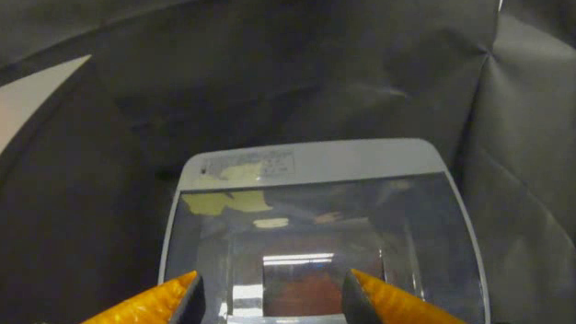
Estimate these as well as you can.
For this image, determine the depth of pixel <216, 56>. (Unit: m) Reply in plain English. The distance between the lens and pixel <216, 56> is 0.622 m.
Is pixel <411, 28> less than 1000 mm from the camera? yes
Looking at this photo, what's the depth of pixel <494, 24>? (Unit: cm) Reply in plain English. From the lens, pixel <494, 24> is about 46.5 cm away.
